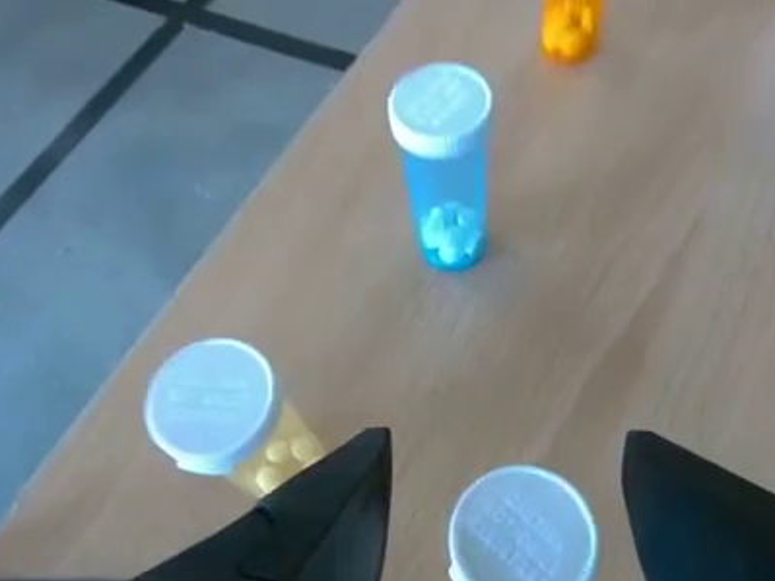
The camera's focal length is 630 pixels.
What's the depth to the light blue bottle at x=443, y=162? Answer in a sentence.
Answer:
Seen from the camera, the light blue bottle at x=443, y=162 lies at a depth of 165 mm.
the light blue bottle at x=443, y=162 how wide
Answer in a sentence.
Answer:
To fit around the light blue bottle at x=443, y=162, the fingers should spread 23 mm.
Of the two, the white-capped bottle at x=521, y=545 and the shelf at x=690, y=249, which one is farther back? Answer in a sentence.
Answer:
Ranking the white-capped bottle at x=521, y=545 and the shelf by depth, the farther comes out as the shelf.
From the camera, how far is the pale yellow bottle at x=222, y=412? Answer in a sentence.
Answer:
The z-distance from the camera to the pale yellow bottle at x=222, y=412 is 126 mm.
